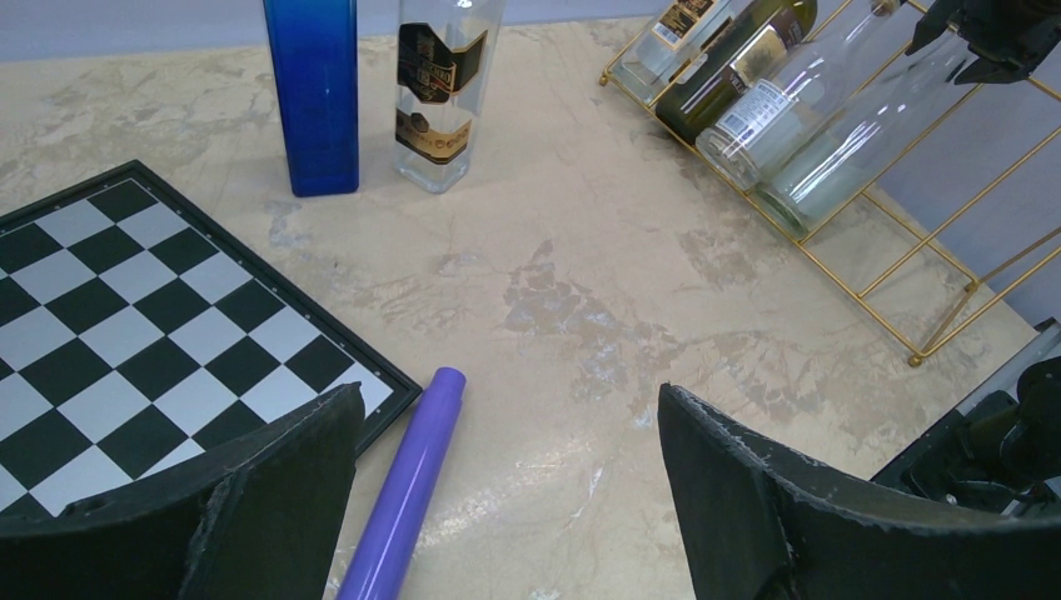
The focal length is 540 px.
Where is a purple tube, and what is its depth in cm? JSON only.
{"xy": [369, 575], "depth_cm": 30.5}
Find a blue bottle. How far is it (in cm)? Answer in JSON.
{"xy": [318, 153], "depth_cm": 45.6}
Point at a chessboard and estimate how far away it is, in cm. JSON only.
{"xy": [167, 346], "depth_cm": 36.3}
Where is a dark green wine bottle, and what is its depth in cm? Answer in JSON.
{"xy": [771, 34], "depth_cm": 60.1}
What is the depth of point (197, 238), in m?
0.42
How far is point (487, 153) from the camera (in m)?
0.59
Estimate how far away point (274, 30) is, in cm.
36.5
